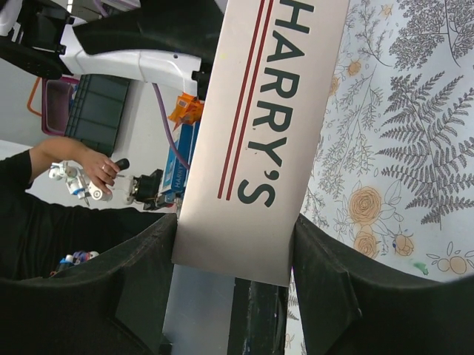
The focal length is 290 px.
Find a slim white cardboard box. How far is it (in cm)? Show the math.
Location: (278, 47)
Endpoints: (202, 119), (317, 144)
Span in the image = √((317 − 202)² + (144 − 119)²) = 118 px
Actual span ≈ 5.4 cm
Distance from the camera = focal length × actual span / span in the image = 290 × 5.4 / 118 = 13.3 cm
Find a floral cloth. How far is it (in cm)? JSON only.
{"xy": [390, 190], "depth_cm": 27.6}
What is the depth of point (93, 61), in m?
0.41
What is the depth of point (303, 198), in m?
0.13
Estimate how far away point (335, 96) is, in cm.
37.4
